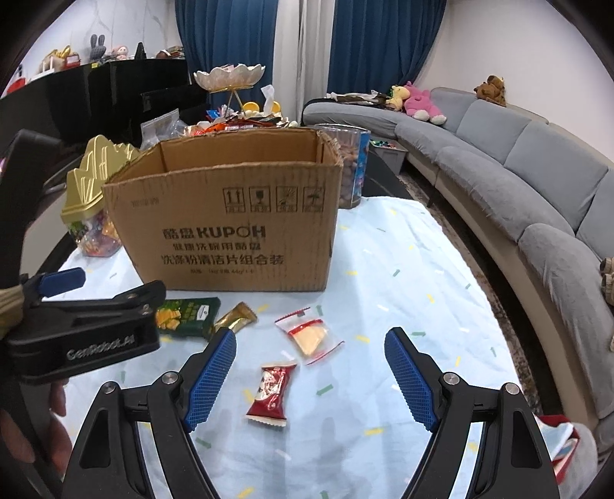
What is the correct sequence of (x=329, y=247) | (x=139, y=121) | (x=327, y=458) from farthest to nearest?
(x=139, y=121), (x=329, y=247), (x=327, y=458)

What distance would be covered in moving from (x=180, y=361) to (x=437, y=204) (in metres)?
1.490

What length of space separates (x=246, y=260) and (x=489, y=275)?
110.8 cm

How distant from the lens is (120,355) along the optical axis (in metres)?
0.073

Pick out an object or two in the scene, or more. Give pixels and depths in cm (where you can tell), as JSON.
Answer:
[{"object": "long curved grey sofa", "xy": [510, 169]}, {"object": "pale confetti-print cloth", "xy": [384, 269], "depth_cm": 30.3}, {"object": "glossy black cabinet", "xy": [127, 96]}, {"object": "tiered shell-shaped dish", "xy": [229, 79], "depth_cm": 42.4}]

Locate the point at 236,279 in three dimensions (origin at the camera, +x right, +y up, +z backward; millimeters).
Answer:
(-80, -17, -247)

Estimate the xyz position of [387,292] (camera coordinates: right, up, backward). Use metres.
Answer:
(0.093, -0.034, -0.274)

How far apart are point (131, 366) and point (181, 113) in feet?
6.851

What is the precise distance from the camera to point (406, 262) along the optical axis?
1.032 ft

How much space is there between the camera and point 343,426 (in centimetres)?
16.4

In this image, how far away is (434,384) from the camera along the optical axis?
71 mm

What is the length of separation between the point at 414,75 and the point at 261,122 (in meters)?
2.606

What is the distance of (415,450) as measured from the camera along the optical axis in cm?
14.2

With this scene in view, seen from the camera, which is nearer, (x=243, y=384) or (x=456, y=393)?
(x=456, y=393)

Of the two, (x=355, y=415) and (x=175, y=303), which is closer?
(x=355, y=415)

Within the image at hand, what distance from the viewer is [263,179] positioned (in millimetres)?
169

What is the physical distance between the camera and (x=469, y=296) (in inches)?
10.48

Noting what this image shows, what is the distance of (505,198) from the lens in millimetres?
617
